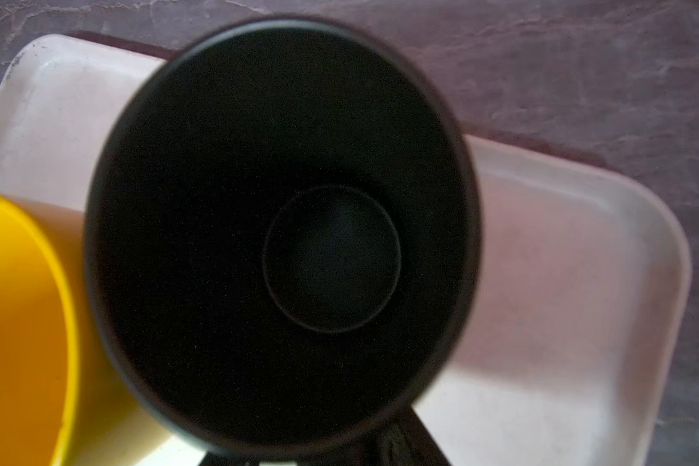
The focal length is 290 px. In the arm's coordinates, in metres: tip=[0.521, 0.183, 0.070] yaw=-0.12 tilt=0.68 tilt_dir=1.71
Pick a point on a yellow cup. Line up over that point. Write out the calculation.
Yellow cup: at (29, 424)
Spot straight below the gripper: (335, 369)
Error right in the image ≈ -0.097 m
Error up in the image ≈ -0.008 m
Image right, in the arm's axes = (cos(yaw), sin(yaw)) = (cos(-0.12), sin(-0.12)) = (0.993, -0.120)
Image up, in the arm's axes = (-sin(yaw), cos(yaw)) = (0.120, 0.993)
Move = error right · image right + error up · image up = -0.097 · (0.993, -0.120) + (-0.008) · (0.120, 0.993) = (-0.097, 0.004) m
Target = tip + move = (0.521, 0.183) + (-0.097, 0.004) = (0.424, 0.187) m
Distance to move = √((-0.097)² + 0.004²) = 0.097 m
Lined up before the move (within 0.02 m)? 0.097 ≥ 0.02, so no
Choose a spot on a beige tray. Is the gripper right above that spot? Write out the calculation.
Beige tray: at (539, 407)
Spot straight below the gripper: (335, 369)
Error right in the image ≈ 0.088 m
Error up in the image ≈ -0.012 m
Image right, in the arm's axes = (cos(yaw), sin(yaw)) = (cos(-0.12), sin(-0.12)) = (0.993, -0.120)
Image up, in the arm's axes = (-sin(yaw), cos(yaw)) = (0.120, 0.993)
Move = error right · image right + error up · image up = 0.088 · (0.993, -0.120) + (-0.012) · (0.120, 0.993) = (0.086, -0.022) m
Target = tip + move = (0.521, 0.183) + (0.086, -0.022) = (0.607, 0.161) m
Distance to move = √(0.086² + (-0.022)²) = 0.089 m
Lined up (within 0.02 m)? 0.089 ≥ 0.02, so no
